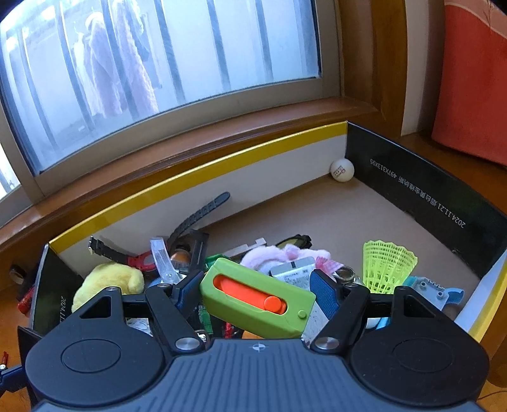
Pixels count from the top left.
distance from the white ball near column 341, row 170 to the yellow-green shuttlecock near column 387, row 266 is roughly 7.9 inches
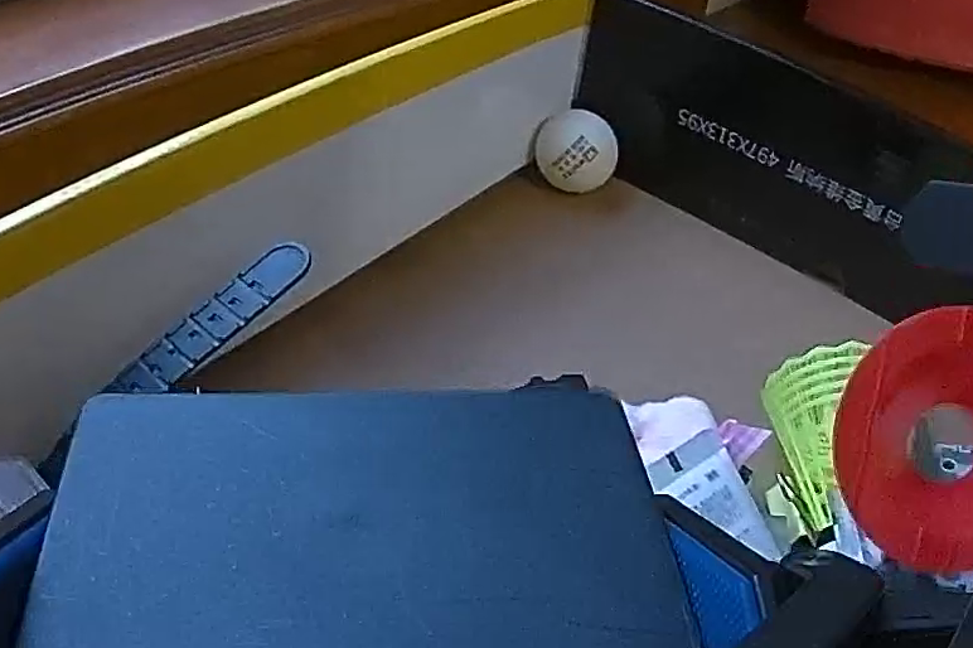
distance from the flat black box near column 338, row 487 to the black strap near column 224, row 310 is roughly 6.8 inches
